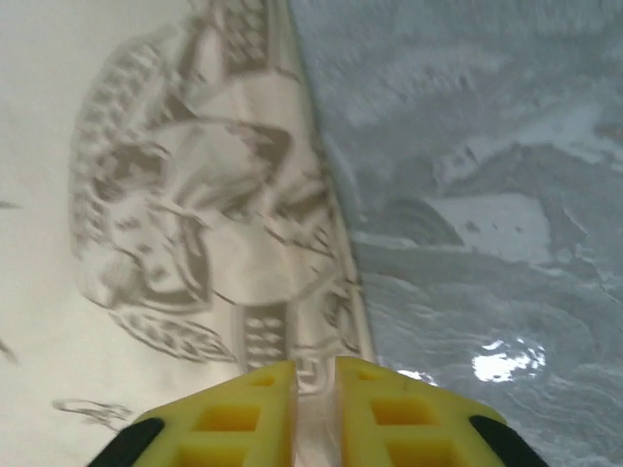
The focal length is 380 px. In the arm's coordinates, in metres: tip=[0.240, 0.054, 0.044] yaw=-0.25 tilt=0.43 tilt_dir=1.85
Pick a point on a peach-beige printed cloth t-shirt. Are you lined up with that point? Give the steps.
Peach-beige printed cloth t-shirt: pixel (176, 258)
Going straight down, the gripper lands at: (337, 336)
Error right in the image ≈ -0.054 m
Error up in the image ≈ 0.024 m
Image right, in the arm's axes = (cos(yaw), sin(yaw)) = (cos(-0.25), sin(-0.25)) = (0.969, -0.247)
Image up, in the arm's axes = (-sin(yaw), cos(yaw)) = (0.247, 0.969)
Move = error right * image right + error up * image up = -0.054 * (0.969, -0.247) + 0.024 * (0.247, 0.969) = (-0.046, 0.037) m
New position = tip + move = (0.240, 0.054) + (-0.046, 0.037) = (0.194, 0.091) m
Distance to move = sqrt((-0.046)^2 + 0.037^2) = 0.059 m
Lined up (within 0.02 m)? 0.059 >= 0.02, so no
